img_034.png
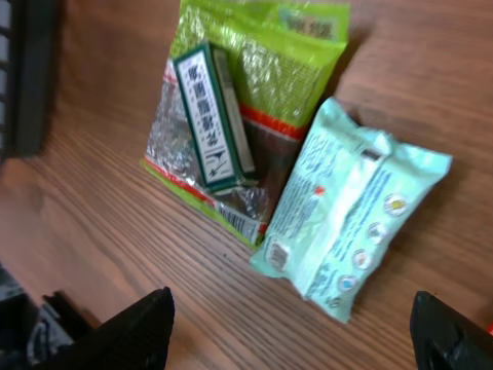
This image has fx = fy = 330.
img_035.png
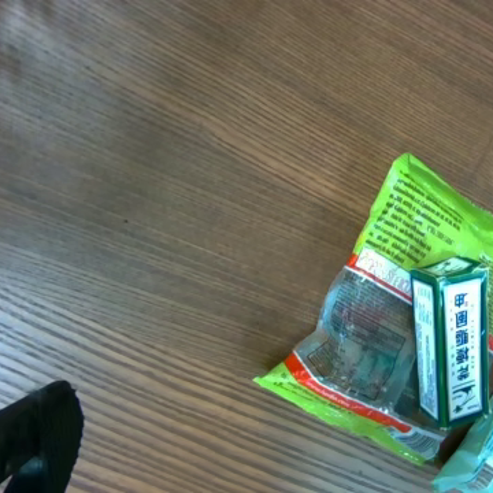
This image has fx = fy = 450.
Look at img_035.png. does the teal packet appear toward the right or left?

Right.

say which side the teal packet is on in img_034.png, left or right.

Right.

